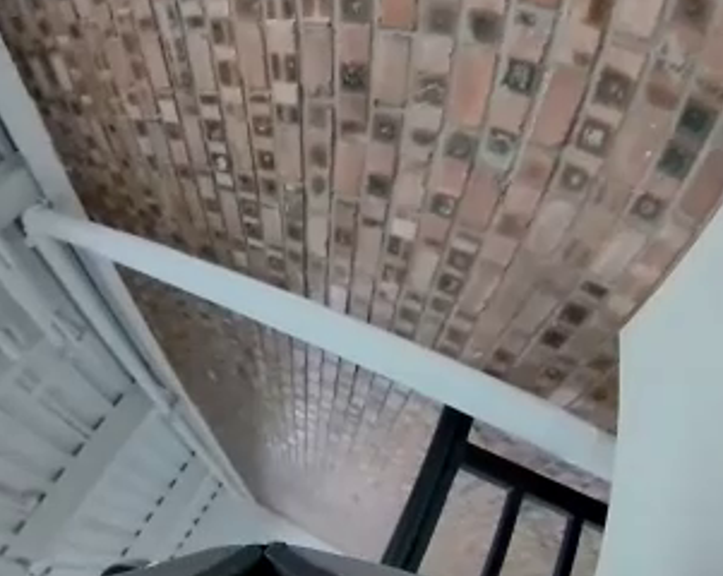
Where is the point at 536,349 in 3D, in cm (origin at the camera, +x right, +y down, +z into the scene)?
(45.7, 14.3, 93.4)

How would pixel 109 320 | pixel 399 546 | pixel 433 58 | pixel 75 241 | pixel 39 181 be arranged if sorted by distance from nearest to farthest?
pixel 433 58 → pixel 399 546 → pixel 75 241 → pixel 39 181 → pixel 109 320

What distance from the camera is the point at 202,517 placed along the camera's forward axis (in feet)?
14.971

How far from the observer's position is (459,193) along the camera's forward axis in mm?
762

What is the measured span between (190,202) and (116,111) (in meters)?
0.363

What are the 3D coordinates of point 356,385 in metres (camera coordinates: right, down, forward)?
(-0.011, 0.383, 1.424)

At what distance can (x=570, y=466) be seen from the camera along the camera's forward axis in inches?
48.06

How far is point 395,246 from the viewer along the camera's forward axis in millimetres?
916

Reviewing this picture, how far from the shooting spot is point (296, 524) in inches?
184.31

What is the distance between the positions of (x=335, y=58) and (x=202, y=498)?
19.458ft

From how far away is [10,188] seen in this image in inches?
47.98

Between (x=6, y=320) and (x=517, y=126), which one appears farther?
(x=6, y=320)

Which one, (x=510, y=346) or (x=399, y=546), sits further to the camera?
(x=510, y=346)

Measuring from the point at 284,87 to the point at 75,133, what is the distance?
2.884 feet

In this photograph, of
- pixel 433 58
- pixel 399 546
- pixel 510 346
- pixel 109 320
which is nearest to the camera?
pixel 433 58

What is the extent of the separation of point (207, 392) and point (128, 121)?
197.9 centimetres

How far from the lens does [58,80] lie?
2.848 ft

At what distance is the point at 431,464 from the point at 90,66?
1.489m

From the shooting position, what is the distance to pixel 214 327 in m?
1.606

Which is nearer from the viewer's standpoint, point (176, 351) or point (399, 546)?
point (399, 546)

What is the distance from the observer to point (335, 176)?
2.778 ft

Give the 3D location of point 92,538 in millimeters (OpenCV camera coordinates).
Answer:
(-2785, 2635, 2557)

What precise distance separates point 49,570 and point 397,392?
2787 millimetres
